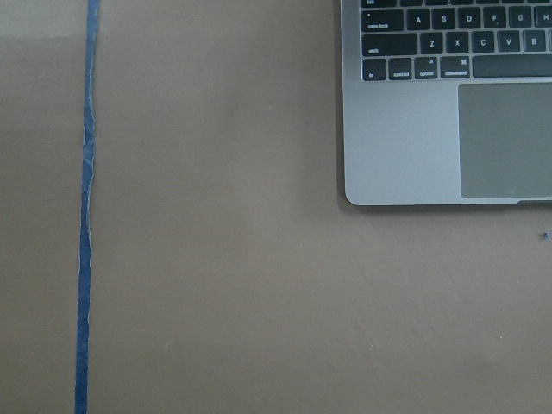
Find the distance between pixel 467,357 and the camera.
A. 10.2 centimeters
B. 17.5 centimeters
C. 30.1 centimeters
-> C.
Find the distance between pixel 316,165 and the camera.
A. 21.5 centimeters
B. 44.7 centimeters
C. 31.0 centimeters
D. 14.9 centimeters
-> C.
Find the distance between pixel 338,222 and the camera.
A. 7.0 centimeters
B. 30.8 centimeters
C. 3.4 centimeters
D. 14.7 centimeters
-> B.
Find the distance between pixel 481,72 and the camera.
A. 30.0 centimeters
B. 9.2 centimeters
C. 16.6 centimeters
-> A.
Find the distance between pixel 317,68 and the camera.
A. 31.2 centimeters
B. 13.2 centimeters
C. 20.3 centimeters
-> A.
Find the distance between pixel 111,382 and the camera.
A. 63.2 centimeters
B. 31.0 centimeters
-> B.
